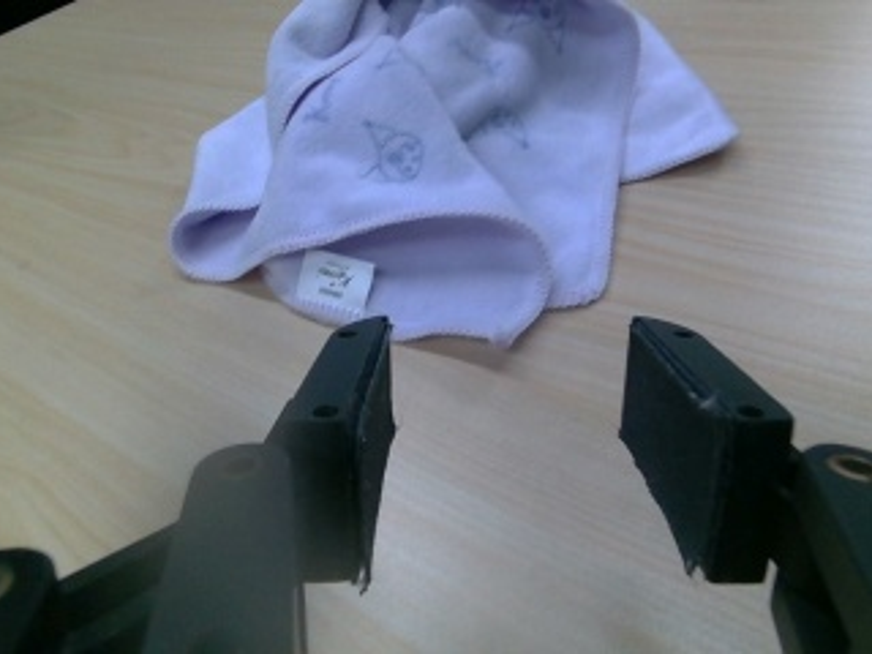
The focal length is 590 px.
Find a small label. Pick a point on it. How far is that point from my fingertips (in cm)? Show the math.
Where the fingertips would meet: pixel (503, 361), depth ≈ 11.2 cm
Small label: pixel (336, 279), depth ≈ 22.1 cm
Forward = object depth − fingertip depth = 22.1 − 11.2 = 10.9 cm
Right of the fingertips ≈ -5.4 cm
Down from the fingertips ≈ -2.4 cm
Total distance = √(forward² + right² + down²) = √(10.9² + (-5.4)² + (-2.4)²) = 12.4 cm
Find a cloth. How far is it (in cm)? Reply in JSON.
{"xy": [412, 132], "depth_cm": 22.6}
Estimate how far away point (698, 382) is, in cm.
7.7
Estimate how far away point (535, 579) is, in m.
0.143
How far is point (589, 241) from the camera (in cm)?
22.0
